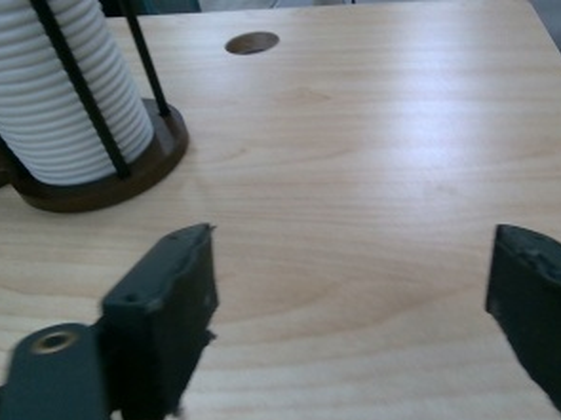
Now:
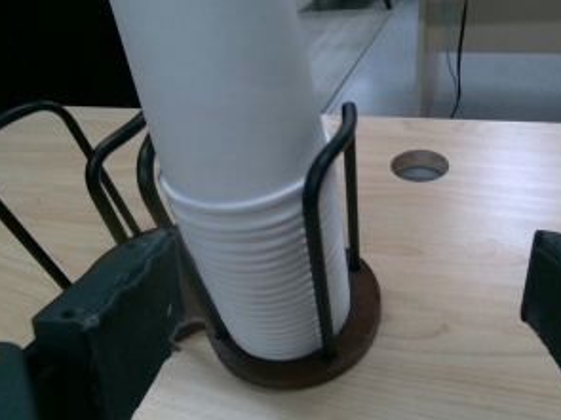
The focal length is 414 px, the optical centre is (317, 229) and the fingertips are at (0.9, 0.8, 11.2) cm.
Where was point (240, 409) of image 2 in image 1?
[37, 234]
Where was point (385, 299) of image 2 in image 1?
[193, 139]
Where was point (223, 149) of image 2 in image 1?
out of view
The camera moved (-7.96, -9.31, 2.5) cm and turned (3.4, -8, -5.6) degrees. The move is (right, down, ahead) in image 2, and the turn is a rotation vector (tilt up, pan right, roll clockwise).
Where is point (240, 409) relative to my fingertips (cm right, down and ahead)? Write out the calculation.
In image 1: (37, 234)
Lens distortion: small
Without the rotation = (37, 234) rotated by (-3.4, 8, 5.6) degrees = (114, 235)
Shift in y = 235 − 409 = -174 px
Pixels from centre = 235 − 229 = 6 px
Depth = (focal length × move down − pixels from centre × move ahead) ÷ shift = (414 × (-9.31) − 6 × 2.5) ÷ (-174) = (-3854.34 − 15) ÷ (-174) = -3869.34 ÷ (-174) = 22.2 cm
Right of the camera ≈ -4.1 cm
Down from the camera ≈ 9.8 cm
From the fingertips = (right, down, depth) − fingertips = (-4.1, 9.8, 22.2) − (0.9, 0.8, 11.2) = (-5.0, 9.0, 11.0) cm
Between the fingers? no
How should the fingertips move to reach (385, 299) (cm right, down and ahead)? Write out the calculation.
In image 1: (193, 139)
Lens distortion: small
Without the rotation = (193, 139) rotated by (-3.4, 8, 5.6) degrees = (263, 158)
Shift in y = 158 − 299 = -141 px
Pixels from centre = 158 − 229 = -71 px
Depth = (focal length × move down − pixels from centre × move ahead) ÷ shift = (414 × (-9.31) − (-71) × 2.5) ÷ (-141) = (-3854.34 − (-177.5)) ÷ (-141) = -3676.84 ÷ (-141) = 26.1 cm
Right of the camera = (x − centre x) × depth ÷ focal length = (385 − 317) × 26.1 ÷ 414 = 4.3 cm
Down from the camera = (y − centre y) × depth ÷ focal length = (299 − 229) × 26.1 ÷ 414 = 4.4 cm
From the fingertips = (right, down, depth) − fingertips = (4.3, 4.4, 26.1) − (0.9, 0.8, 11.2) = (3.4, 3.6, 14.9) cm
Between the fingers? no
